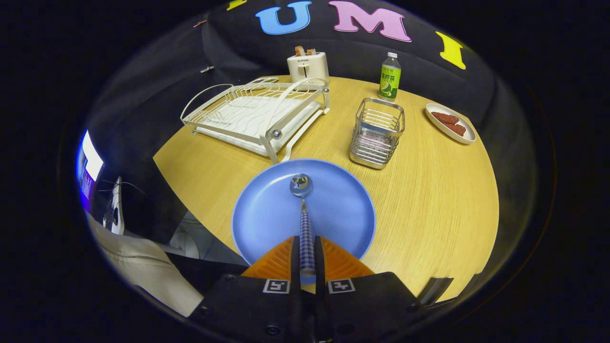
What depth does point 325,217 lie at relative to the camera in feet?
0.68

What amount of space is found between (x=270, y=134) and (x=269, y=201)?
0.383 ft

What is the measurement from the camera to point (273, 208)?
0.23 m

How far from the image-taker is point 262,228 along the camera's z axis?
0.680 ft

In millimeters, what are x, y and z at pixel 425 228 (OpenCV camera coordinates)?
(174, 88, 173)

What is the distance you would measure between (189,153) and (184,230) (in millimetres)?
1254

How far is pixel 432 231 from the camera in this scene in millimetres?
167

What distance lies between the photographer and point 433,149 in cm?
26.4

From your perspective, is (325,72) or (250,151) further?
(325,72)

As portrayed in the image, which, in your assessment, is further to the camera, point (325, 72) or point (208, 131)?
point (325, 72)

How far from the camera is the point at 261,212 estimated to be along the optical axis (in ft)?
0.73

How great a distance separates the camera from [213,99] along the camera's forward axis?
0.43m

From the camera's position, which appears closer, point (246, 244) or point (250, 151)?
point (246, 244)

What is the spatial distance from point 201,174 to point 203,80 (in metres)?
0.96

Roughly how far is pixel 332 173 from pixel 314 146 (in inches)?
3.81

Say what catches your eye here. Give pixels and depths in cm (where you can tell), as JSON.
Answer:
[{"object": "wooden counter", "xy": [438, 200], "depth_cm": 19.6}, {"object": "white toaster", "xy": [307, 67], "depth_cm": 37.0}, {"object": "spoon", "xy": [303, 209]}, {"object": "metal wire basket", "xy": [377, 133]}, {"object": "blue plate", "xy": [266, 214], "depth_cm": 21.9}, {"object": "white wire dish rack", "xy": [255, 116]}]

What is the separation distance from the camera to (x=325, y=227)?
0.20 metres

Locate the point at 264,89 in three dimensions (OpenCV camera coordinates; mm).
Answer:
(-190, -433, 546)
